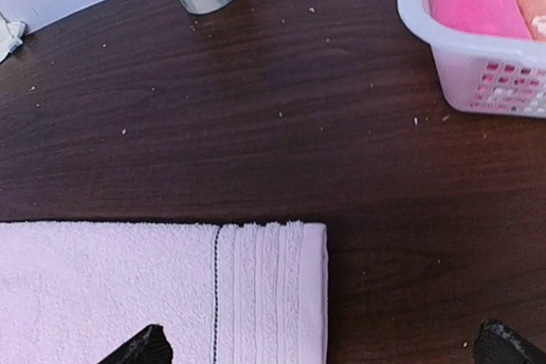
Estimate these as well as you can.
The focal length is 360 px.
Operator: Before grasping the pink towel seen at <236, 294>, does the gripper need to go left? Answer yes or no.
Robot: yes
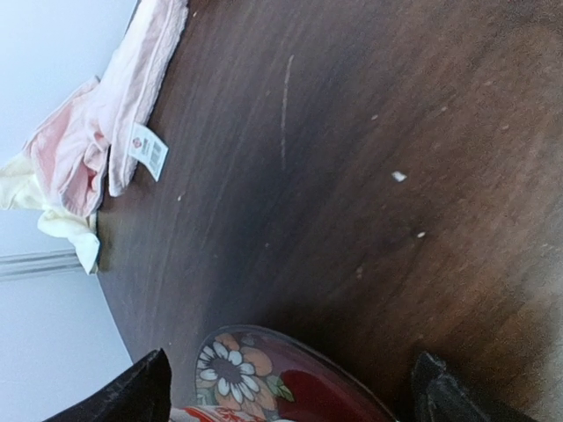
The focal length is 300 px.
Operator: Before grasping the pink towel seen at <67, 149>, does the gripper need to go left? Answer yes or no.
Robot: yes
